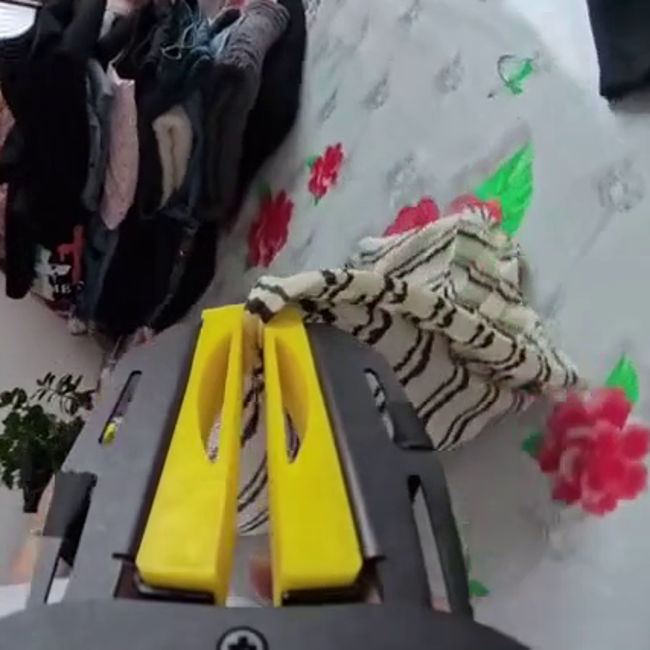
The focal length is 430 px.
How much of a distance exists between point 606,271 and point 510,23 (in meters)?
0.253

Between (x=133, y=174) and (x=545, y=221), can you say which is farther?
(x=133, y=174)

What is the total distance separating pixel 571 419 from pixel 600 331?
58 mm

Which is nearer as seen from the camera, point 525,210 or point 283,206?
point 525,210

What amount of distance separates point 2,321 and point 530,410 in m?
1.715

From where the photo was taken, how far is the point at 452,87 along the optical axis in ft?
1.273

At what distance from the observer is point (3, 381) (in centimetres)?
128.6

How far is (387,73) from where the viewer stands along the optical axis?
0.479 meters

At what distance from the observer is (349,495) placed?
0.072 meters

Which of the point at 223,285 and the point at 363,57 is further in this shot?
the point at 223,285

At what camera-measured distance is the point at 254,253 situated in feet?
2.294

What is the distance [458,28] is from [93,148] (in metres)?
0.555

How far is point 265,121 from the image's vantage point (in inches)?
25.68

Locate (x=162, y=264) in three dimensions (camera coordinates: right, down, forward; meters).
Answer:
(-0.333, -0.128, 0.830)

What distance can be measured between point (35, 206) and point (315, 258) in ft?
1.668

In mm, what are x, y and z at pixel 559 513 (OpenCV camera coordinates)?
(156, 118, 245)

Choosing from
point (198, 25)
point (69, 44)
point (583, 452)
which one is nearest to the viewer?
point (583, 452)

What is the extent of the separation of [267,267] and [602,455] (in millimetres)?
522

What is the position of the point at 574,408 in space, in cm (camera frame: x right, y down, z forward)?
(16.4, 5.3, 25.6)

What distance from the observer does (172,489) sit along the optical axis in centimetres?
6.8

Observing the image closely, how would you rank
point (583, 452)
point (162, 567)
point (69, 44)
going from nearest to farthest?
point (162, 567)
point (583, 452)
point (69, 44)

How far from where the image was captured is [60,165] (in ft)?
1.902

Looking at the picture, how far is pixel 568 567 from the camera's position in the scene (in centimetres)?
22.8
